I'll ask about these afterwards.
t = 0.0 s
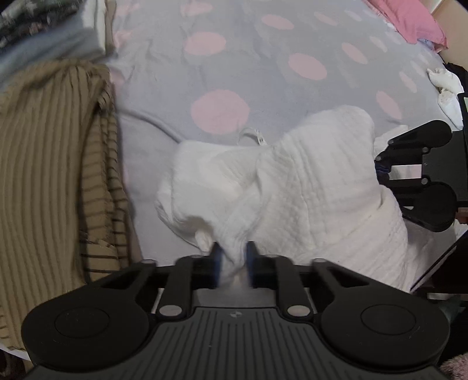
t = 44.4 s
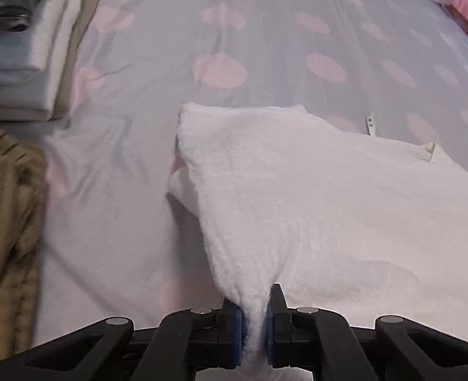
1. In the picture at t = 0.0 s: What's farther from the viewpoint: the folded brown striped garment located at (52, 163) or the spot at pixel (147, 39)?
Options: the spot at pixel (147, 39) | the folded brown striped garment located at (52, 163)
the spot at pixel (147, 39)
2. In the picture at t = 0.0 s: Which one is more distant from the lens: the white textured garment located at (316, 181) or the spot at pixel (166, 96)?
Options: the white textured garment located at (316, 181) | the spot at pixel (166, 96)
the spot at pixel (166, 96)
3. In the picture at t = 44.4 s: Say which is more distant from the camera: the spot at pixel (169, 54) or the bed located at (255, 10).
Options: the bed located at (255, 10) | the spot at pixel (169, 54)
the bed located at (255, 10)
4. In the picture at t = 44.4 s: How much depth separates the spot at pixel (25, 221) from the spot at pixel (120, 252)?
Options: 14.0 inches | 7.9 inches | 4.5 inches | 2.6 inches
2.6 inches
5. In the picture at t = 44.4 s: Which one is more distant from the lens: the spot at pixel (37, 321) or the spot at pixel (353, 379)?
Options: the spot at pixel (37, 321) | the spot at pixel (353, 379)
the spot at pixel (37, 321)
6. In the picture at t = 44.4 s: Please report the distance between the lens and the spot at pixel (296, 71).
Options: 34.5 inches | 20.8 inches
20.8 inches
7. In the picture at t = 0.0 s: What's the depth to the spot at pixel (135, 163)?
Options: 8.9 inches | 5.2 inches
8.9 inches
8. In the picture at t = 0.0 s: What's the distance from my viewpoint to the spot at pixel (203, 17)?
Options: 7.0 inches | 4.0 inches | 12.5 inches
12.5 inches
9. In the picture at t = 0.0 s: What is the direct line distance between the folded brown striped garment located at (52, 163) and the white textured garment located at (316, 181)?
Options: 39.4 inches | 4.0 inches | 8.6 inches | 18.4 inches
8.6 inches
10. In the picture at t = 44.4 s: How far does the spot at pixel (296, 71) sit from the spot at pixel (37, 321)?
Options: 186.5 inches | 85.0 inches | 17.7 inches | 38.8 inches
17.7 inches
